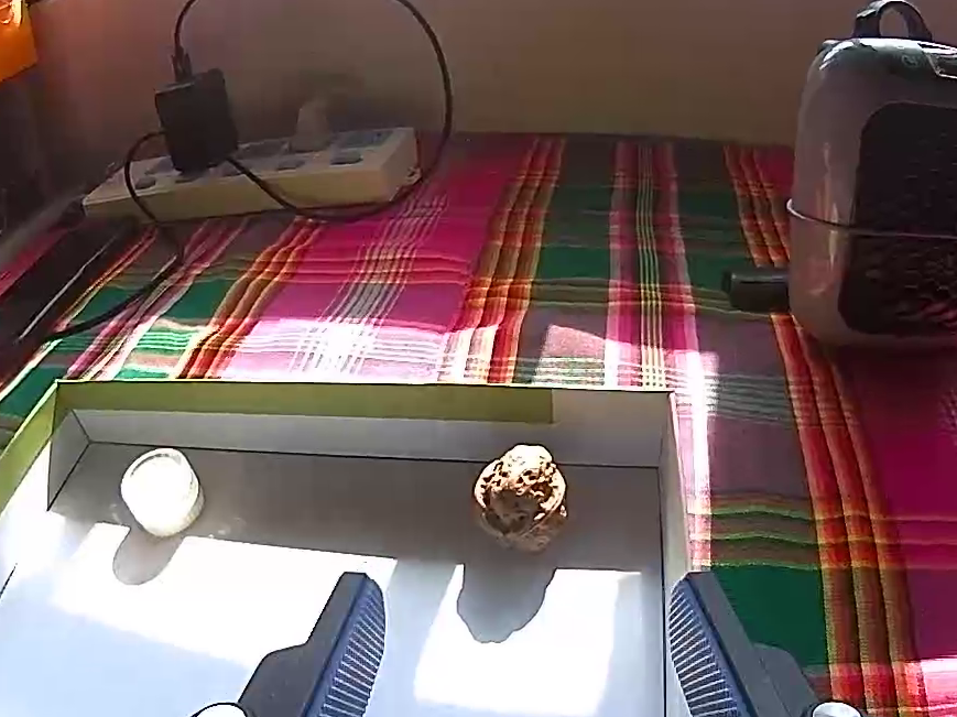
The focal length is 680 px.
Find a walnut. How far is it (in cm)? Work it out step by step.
Location: (522, 493)
Opposite edges: (490, 463), (558, 531)
Span in pixels = sqrt((558 - 490)^2 + (531 - 463)^2) = 96 px
Real span: about 2.8 cm
Distance from the camera = focal length * real span / span in pixels = 680 * 2.8 / 96 = 19.8 cm
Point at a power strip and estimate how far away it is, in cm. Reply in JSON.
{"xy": [369, 165], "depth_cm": 39.0}
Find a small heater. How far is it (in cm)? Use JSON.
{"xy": [920, 145], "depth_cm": 20.3}
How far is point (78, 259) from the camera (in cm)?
37.3
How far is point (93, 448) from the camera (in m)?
0.251
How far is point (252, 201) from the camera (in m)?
0.407
